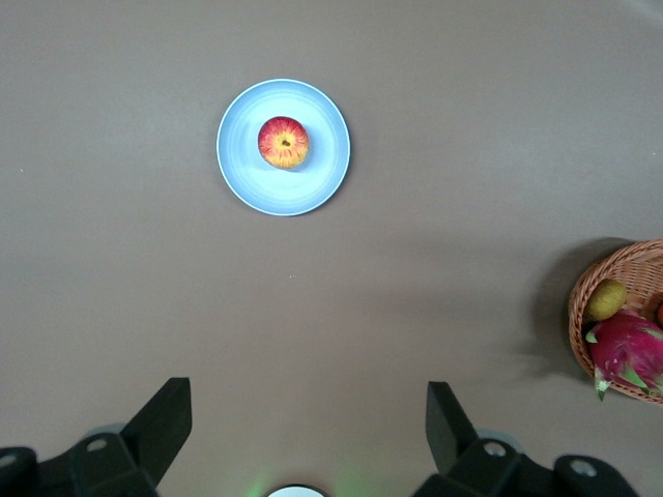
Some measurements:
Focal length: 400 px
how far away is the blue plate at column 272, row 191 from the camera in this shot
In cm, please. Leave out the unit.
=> 62.2
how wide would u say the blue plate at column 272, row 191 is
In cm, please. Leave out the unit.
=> 19.7
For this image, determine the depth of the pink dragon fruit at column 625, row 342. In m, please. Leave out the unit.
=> 0.560
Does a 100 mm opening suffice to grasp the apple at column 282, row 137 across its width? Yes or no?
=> Yes
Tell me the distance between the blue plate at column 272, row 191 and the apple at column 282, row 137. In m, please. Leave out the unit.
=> 0.098
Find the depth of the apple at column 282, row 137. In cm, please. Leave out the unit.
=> 55.1
